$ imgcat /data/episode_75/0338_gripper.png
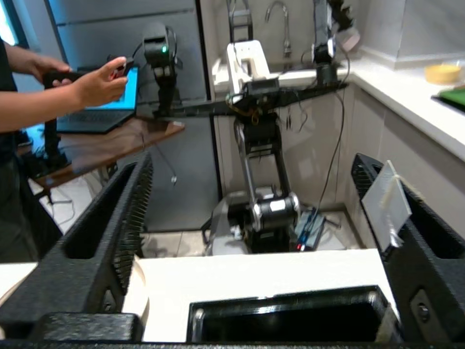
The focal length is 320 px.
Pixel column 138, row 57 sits 1.34 meters from the camera.
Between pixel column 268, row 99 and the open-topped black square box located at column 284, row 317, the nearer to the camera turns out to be the open-topped black square box located at column 284, row 317.
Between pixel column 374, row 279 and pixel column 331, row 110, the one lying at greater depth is pixel column 331, row 110.
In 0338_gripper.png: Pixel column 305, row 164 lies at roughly 1.76 meters from the camera.
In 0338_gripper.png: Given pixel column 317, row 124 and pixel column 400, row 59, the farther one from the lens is pixel column 317, row 124.
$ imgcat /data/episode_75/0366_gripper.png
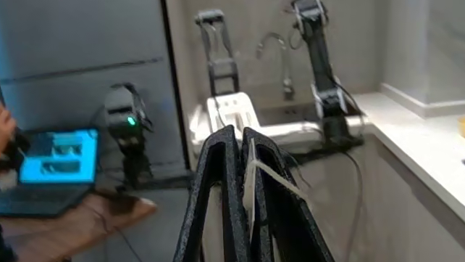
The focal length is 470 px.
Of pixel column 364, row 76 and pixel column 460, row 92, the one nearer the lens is pixel column 460, row 92.
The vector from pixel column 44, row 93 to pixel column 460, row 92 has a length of 1.40 meters.
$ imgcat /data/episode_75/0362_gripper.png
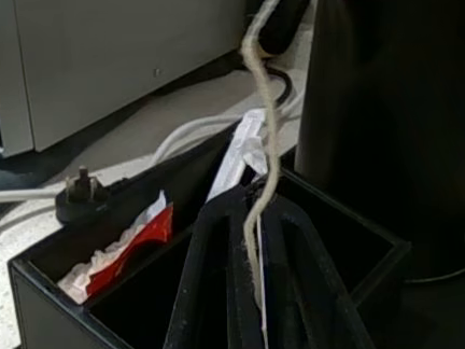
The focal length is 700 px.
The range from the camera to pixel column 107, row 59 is 0.56 meters.
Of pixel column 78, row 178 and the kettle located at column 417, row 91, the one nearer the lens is the kettle located at column 417, row 91.
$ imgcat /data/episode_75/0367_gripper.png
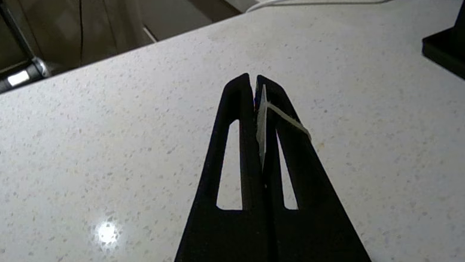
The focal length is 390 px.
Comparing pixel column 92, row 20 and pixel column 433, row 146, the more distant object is pixel column 92, row 20.
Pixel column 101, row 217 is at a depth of 0.31 meters.
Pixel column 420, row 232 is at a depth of 0.29 meters.
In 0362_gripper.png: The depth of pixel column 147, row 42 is 0.60 meters.
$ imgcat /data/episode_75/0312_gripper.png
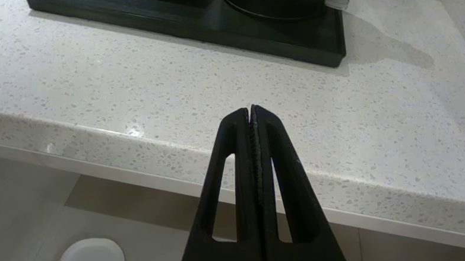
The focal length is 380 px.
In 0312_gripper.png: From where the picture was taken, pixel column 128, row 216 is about 0.71 meters away.
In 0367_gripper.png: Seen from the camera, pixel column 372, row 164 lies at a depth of 0.33 meters.
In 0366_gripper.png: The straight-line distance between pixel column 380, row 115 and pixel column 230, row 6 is 0.80 meters.
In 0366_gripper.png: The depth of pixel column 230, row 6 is 2.11 meters.
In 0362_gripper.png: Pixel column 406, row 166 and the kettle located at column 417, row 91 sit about 0.04 meters from each other.
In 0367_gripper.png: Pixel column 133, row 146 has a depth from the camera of 0.36 meters.
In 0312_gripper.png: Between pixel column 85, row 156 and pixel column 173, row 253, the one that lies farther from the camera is pixel column 173, row 253.
